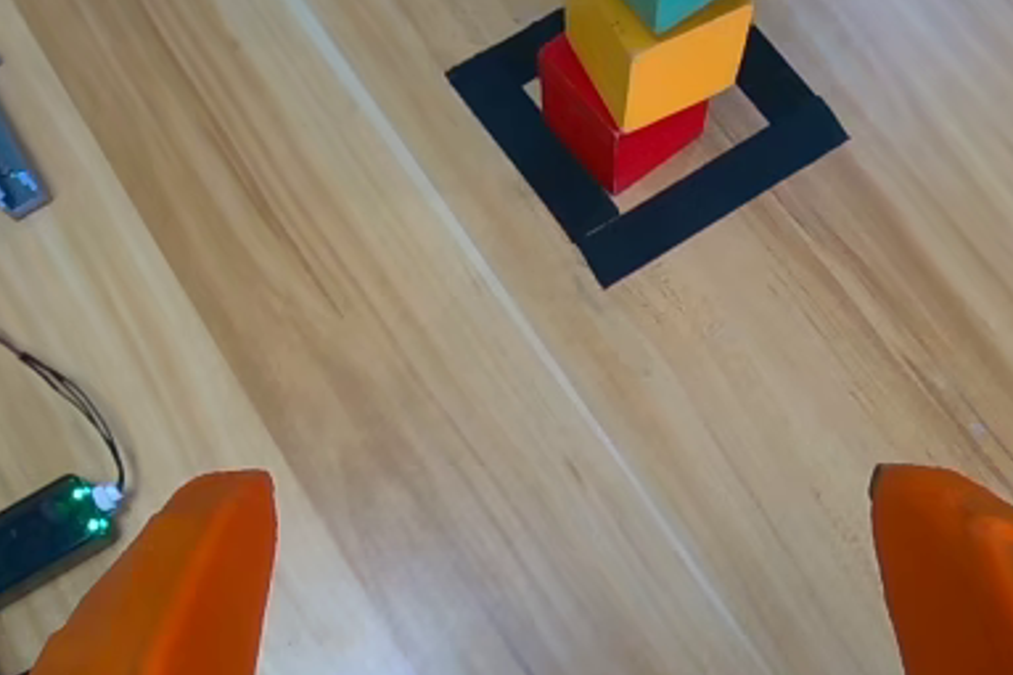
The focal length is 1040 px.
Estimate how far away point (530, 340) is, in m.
0.345
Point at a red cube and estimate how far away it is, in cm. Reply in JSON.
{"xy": [620, 157], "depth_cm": 33.3}
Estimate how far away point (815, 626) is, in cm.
31.7
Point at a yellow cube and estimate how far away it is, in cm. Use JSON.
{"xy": [649, 78], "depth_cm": 29.2}
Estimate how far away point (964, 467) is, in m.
0.327
